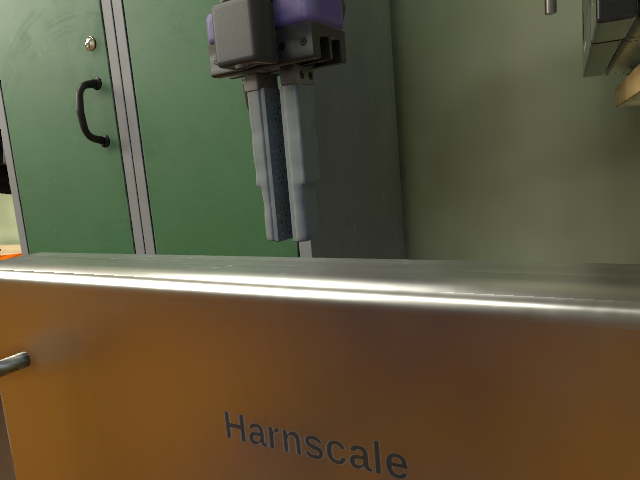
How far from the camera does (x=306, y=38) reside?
30.6cm

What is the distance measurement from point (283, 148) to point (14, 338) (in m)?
0.203

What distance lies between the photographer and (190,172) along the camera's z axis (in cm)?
79.9

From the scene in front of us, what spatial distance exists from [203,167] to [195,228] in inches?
3.72

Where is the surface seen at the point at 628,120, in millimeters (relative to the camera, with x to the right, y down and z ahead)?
(547, -212, 949)

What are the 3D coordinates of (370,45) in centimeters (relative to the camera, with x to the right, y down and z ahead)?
(9.1, -35.2, 96.8)

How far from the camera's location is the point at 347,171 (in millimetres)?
859

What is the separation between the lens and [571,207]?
1.011 m

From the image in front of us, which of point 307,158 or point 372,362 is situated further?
point 307,158

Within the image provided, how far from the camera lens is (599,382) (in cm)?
16.3

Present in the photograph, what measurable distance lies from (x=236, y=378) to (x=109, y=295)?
3.31 inches

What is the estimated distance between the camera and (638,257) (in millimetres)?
979

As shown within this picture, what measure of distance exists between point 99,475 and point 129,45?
680 mm

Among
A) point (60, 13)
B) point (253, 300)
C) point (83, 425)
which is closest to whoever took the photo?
point (253, 300)

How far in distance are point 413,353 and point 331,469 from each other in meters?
0.067

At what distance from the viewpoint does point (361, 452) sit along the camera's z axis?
0.692 feet

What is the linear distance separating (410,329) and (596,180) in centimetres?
93.8

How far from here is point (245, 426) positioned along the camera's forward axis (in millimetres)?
240

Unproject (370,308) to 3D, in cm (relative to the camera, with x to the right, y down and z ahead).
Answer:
(1.9, 2.5, 19.8)

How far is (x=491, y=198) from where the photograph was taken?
1.068 meters

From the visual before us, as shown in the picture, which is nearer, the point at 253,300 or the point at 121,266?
the point at 253,300

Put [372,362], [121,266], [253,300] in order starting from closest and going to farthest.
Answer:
[372,362] → [253,300] → [121,266]

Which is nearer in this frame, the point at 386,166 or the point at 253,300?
the point at 253,300
